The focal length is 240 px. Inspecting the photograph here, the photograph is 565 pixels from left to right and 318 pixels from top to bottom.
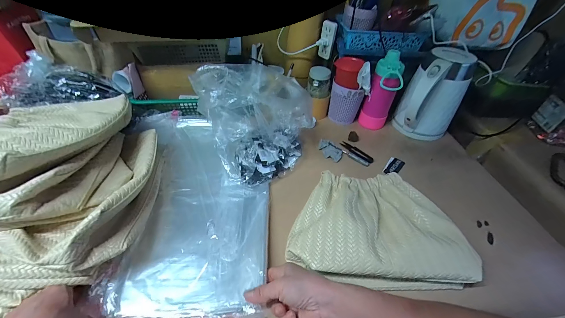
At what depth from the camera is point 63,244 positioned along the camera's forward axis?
289 mm

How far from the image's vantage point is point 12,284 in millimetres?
303

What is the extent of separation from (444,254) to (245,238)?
32.1 cm

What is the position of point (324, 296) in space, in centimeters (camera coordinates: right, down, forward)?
(5.0, 16.2, 28.3)

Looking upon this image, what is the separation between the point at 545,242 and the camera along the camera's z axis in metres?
0.483

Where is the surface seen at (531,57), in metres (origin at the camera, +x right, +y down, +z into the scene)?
(0.792, -0.322, 0.762)

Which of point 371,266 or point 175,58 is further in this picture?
point 175,58

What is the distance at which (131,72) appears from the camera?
0.600 meters

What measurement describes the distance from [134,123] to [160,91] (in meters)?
0.127

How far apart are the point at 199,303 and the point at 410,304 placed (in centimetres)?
28.5

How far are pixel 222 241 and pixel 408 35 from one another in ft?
2.290

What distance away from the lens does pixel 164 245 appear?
1.342ft

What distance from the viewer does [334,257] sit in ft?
1.176

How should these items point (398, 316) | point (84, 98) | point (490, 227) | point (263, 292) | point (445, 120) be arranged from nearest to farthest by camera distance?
point (398, 316) < point (263, 292) < point (490, 227) < point (84, 98) < point (445, 120)

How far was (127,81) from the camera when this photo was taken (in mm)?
592

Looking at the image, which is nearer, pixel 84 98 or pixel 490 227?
pixel 490 227

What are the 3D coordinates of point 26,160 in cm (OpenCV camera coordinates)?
(-33.1, 0.1, 30.9)

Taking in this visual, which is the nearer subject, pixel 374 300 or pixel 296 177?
pixel 374 300

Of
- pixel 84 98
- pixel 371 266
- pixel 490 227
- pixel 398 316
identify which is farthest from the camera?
pixel 84 98

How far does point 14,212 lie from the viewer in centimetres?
29.7

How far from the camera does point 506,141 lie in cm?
69.4

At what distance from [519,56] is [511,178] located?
16.33 inches

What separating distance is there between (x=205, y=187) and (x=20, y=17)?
67.8 centimetres
